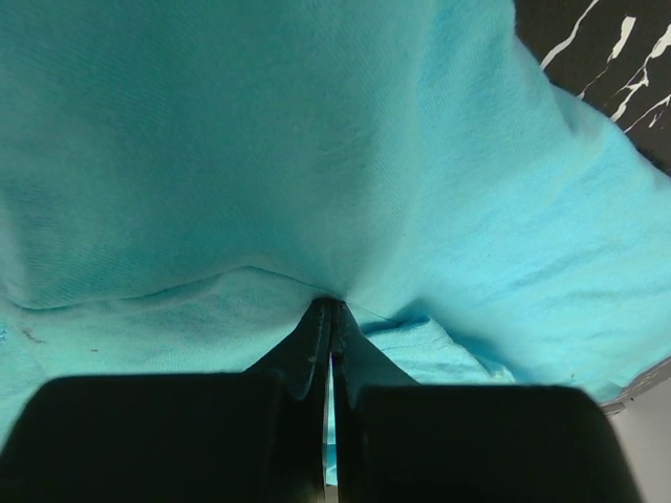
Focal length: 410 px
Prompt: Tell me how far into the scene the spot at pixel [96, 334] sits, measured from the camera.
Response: 11.5 cm

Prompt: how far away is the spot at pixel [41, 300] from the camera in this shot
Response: 9.9 cm

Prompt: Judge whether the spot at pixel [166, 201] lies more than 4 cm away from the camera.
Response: Yes

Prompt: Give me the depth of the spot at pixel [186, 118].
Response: 8.2 cm

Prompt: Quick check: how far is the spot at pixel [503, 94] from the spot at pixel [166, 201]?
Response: 8.7 cm

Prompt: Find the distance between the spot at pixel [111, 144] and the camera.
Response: 8.0 cm

